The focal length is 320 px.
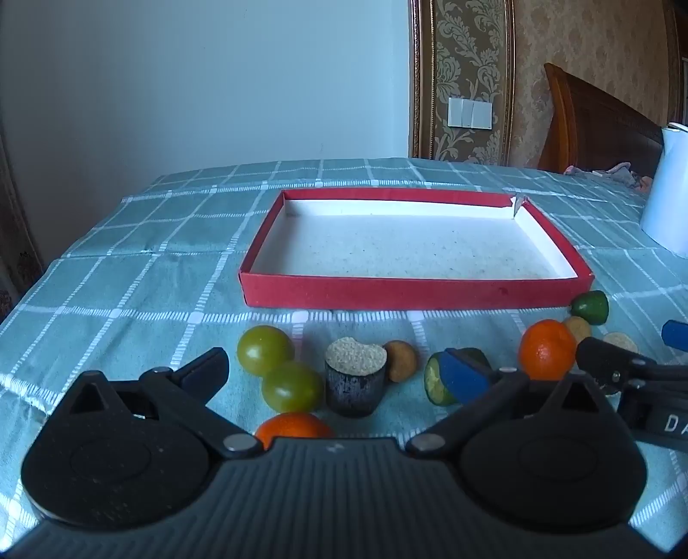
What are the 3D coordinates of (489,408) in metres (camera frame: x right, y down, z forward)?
(0.040, 0.036, 0.071)

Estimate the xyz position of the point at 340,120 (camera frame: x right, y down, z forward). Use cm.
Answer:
(1.8, -43.0, 83.8)

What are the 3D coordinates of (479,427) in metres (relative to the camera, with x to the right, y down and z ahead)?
(0.036, 0.038, 0.066)

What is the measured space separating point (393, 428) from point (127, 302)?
0.863 feet

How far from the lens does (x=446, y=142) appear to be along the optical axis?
86.7 centimetres

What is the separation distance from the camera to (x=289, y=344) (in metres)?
0.193

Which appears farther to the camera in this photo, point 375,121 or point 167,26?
point 375,121

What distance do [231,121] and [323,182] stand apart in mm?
439

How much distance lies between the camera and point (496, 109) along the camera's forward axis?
2.785ft

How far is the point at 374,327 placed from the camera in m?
0.239

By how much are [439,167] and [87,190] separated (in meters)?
0.954

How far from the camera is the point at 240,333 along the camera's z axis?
0.235 m

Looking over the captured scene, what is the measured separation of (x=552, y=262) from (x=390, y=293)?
0.698 ft

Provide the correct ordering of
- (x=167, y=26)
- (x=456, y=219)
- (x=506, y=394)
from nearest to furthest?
1. (x=506, y=394)
2. (x=456, y=219)
3. (x=167, y=26)

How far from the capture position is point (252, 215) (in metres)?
0.419

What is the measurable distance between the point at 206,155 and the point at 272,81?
0.883 feet

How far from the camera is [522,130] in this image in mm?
973

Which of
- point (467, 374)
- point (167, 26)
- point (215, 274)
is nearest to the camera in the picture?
point (467, 374)

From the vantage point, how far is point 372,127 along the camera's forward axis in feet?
2.856

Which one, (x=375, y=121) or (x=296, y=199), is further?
(x=375, y=121)

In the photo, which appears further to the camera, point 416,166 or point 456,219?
point 416,166

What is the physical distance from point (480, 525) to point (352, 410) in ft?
0.467

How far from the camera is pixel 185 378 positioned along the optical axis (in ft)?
0.314
